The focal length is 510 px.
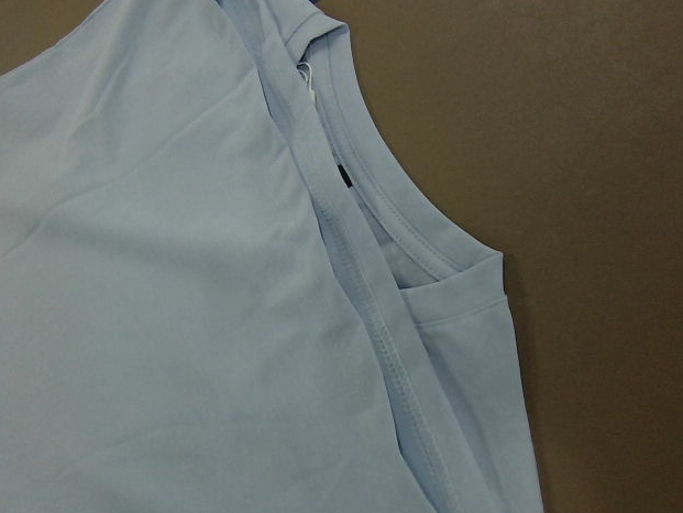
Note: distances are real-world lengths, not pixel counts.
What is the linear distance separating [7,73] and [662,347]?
1.713 ft

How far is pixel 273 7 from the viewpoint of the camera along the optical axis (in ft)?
1.045

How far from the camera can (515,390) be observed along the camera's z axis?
0.206m

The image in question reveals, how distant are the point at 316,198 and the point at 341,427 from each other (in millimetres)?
114

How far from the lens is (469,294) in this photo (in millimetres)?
221

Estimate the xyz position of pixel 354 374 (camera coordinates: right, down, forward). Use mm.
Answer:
(6, 55, 236)

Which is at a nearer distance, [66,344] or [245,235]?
[245,235]

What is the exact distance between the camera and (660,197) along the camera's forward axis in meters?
0.200

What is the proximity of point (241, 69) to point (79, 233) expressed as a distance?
0.158 m

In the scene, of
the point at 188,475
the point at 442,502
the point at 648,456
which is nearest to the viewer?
the point at 648,456

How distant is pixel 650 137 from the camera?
0.206 meters

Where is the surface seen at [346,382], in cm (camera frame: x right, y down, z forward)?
(0.3, 5.9, 23.8)

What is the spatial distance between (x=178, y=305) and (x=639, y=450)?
0.236 meters

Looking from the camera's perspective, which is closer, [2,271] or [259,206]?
[259,206]

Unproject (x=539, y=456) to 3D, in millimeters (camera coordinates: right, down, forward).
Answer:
(77, 78, 199)

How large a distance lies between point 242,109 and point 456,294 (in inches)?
6.84

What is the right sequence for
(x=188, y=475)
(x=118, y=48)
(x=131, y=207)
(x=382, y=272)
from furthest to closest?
(x=118, y=48) → (x=131, y=207) → (x=188, y=475) → (x=382, y=272)

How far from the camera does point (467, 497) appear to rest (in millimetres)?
201

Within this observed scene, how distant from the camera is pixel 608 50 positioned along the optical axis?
0.221 metres

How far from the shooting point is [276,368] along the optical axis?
0.258 metres

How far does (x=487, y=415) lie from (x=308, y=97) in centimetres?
18.9

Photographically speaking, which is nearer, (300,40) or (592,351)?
(592,351)

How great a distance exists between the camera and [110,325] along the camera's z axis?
0.318 m
